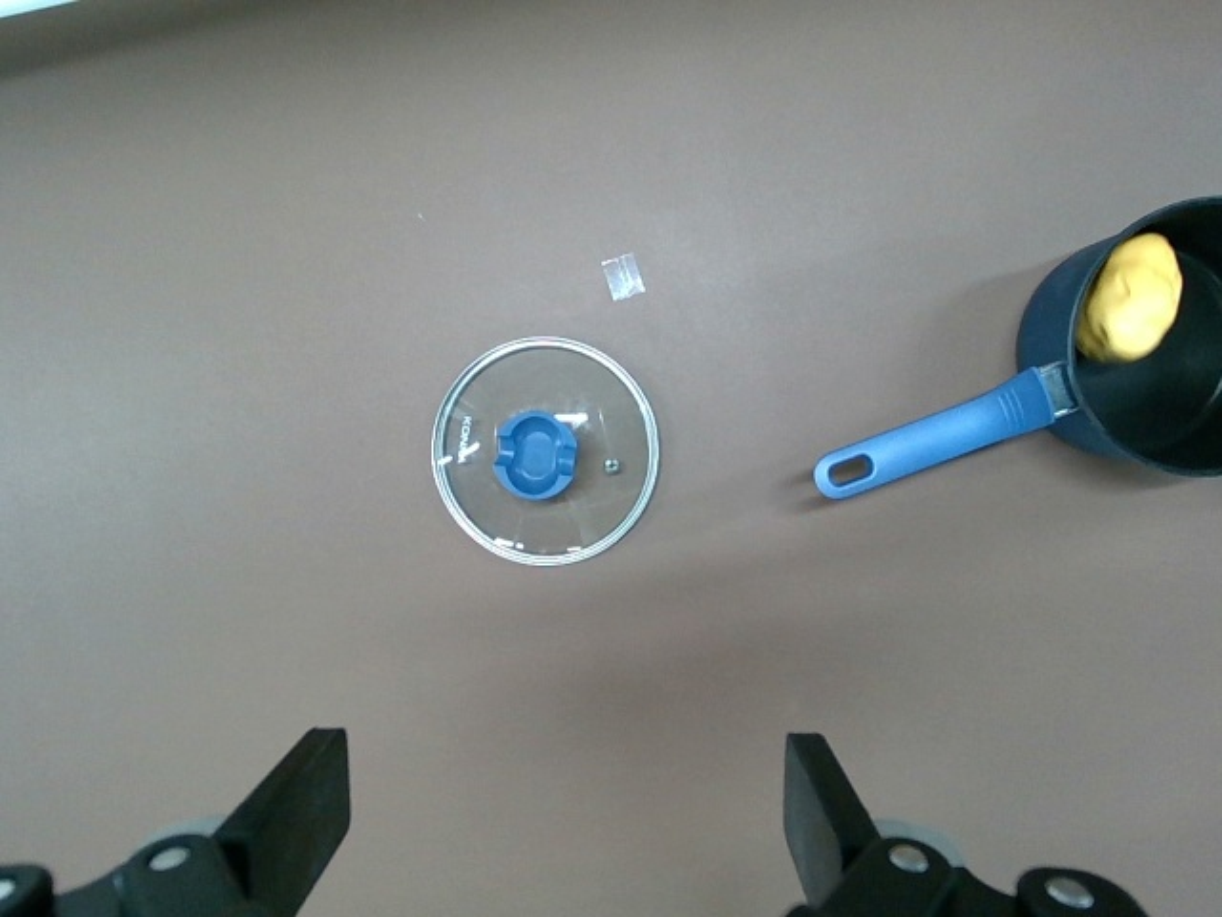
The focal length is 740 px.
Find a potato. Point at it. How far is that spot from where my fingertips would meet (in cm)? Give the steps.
Where the fingertips would meet: pixel (570, 746), depth ≈ 16.4 cm
Potato: pixel (1127, 298), depth ≈ 46.4 cm
Ahead = object depth − fingertip depth = 46.4 − 16.4 = 30.0 cm
Right of the fingertips ≈ 33.3 cm
Down from the fingertips ≈ -16.8 cm
Distance = √(ahead² + right² + down²) = √(30.0² + 33.3² + (-16.8)²) = 47.9 cm
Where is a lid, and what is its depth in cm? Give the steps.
Position in the image: (611, 409)
Edge pixels: (463, 370), (627, 534)
Span in the image = √((627 − 463)² + (534 − 370)²) = 232 px
True span ≈ 17.3 cm
Depth = focal length × true span / span in the image = 740 × 17.3 / 232 = 55.2 cm
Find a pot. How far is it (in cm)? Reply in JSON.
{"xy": [1146, 409], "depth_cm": 52.4}
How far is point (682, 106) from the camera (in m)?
0.537
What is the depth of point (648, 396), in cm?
55.1
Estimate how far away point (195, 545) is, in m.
0.578
